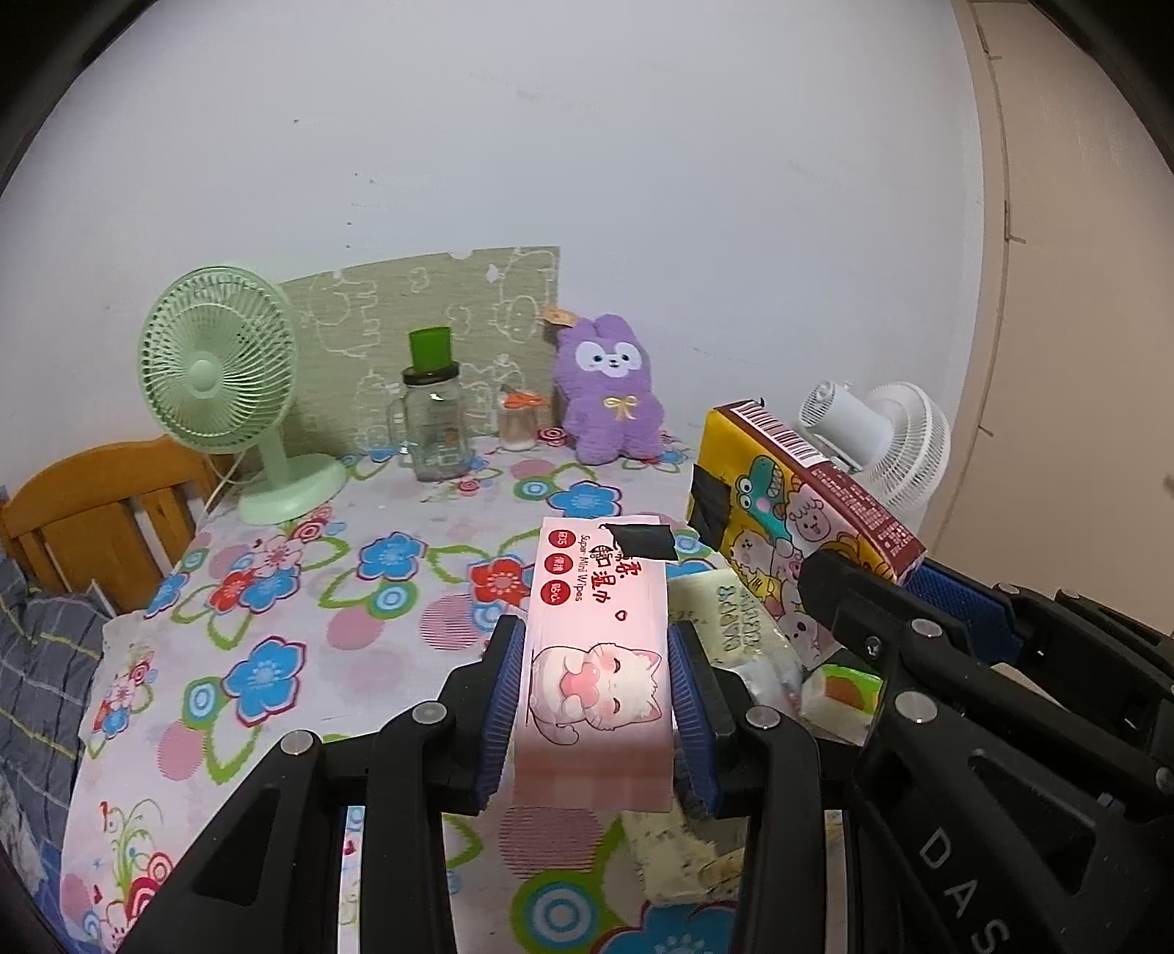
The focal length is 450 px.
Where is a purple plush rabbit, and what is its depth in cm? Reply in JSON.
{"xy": [610, 389], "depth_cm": 56.6}
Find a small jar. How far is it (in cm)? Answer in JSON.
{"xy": [517, 423], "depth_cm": 60.1}
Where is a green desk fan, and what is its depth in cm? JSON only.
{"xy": [221, 381], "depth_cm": 32.8}
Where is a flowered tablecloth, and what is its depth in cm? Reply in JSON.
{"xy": [293, 610], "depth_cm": 34.1}
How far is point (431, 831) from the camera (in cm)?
5.2
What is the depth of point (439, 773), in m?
0.066
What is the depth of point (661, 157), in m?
0.515
